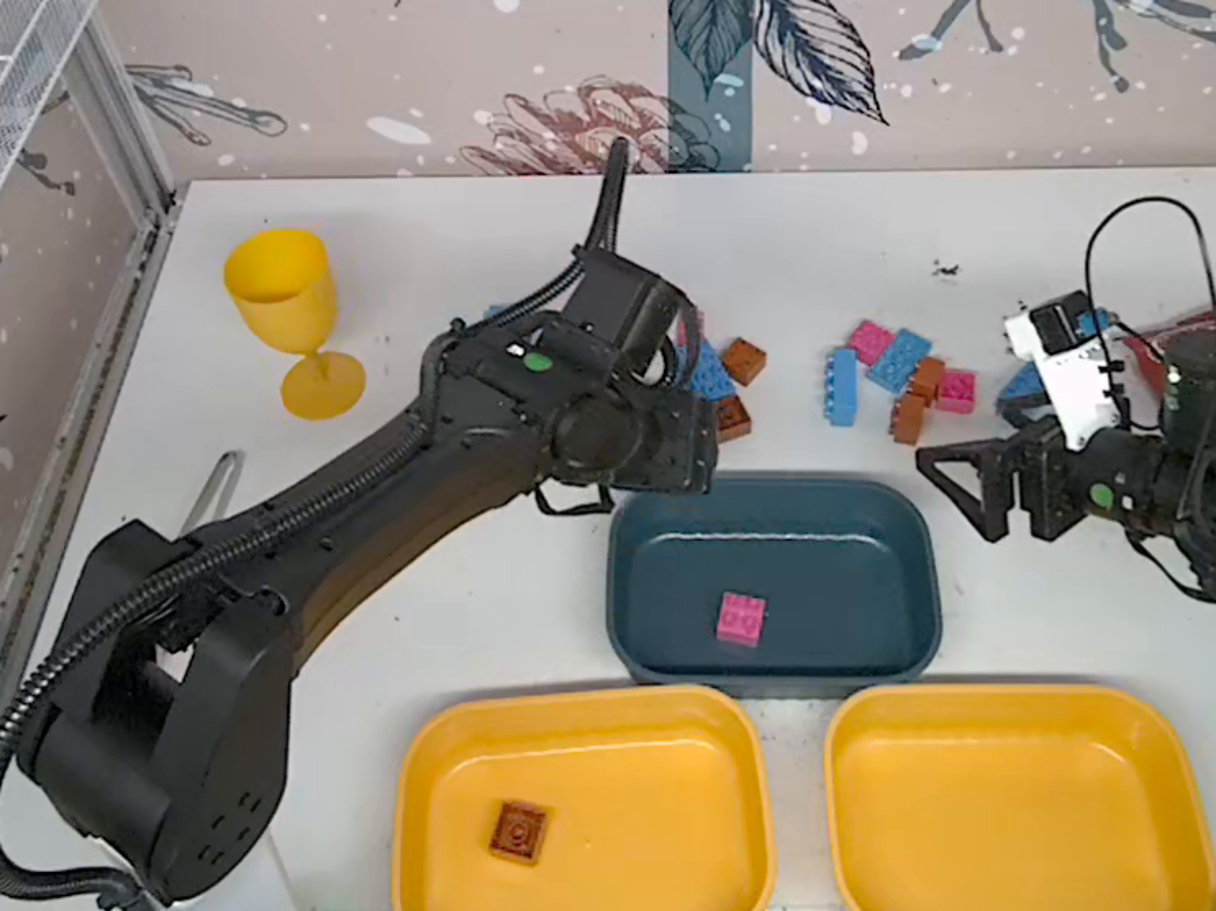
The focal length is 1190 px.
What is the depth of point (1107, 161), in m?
1.28
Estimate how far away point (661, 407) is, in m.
0.80
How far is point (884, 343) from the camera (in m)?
1.10
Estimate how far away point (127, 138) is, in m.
1.21
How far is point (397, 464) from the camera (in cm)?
55.3
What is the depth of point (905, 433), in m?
1.04
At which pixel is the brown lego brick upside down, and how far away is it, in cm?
(517, 831), 81.2 cm
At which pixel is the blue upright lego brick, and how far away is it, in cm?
(843, 384), 106.2 cm
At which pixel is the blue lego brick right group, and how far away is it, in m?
(905, 349), 1.106 m
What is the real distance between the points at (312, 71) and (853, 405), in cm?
62.1
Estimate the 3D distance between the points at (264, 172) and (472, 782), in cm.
71.2
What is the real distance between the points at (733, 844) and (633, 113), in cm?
71.0
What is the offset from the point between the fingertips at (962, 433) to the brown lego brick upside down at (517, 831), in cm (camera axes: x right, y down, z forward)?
-31.1, 26.8, -2.8
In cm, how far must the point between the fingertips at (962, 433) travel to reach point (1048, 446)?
10.8
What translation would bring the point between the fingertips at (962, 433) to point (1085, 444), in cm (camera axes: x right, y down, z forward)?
5.3, -0.4, -9.5
